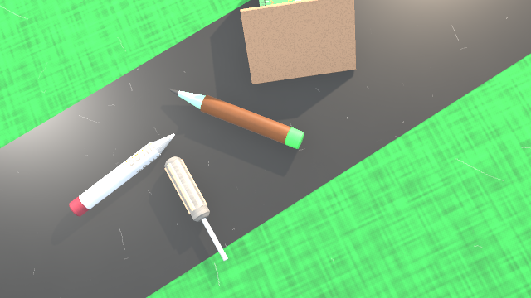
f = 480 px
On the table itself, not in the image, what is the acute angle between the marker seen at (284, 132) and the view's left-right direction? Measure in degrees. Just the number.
23
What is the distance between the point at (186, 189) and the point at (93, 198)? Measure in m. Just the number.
0.09
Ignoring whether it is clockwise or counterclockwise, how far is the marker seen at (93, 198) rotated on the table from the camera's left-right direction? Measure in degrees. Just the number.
38
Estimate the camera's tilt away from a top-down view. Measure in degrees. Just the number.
14
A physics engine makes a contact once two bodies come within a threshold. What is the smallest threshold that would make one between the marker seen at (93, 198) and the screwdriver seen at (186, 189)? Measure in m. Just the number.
0.01
